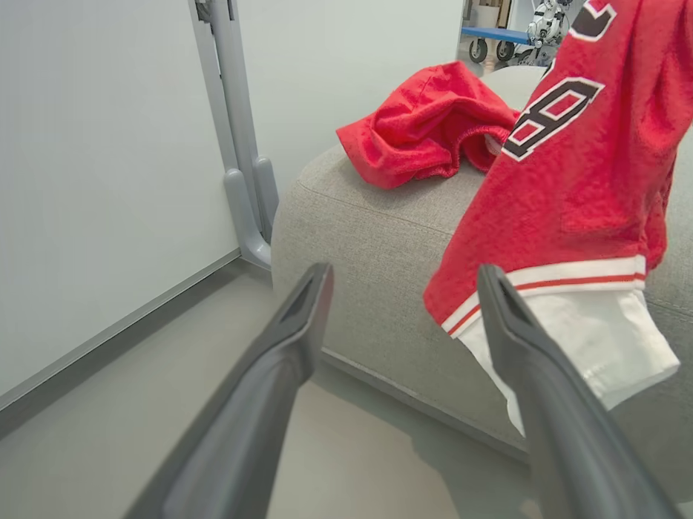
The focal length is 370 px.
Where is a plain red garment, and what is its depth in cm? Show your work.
Location: (441, 112)
Opposite edges: (367, 182), (492, 92)
Size in pixels = √((492 − 367)² + (182 − 92)²) = 154 px
Real size ≈ 15.5 cm
Distance from the camera = focal length × real size ÷ size in pixels = 370 × 15.5 ÷ 154 = 37.2 cm
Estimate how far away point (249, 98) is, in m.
0.600
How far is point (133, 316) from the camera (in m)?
0.552
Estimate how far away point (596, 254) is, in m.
0.190
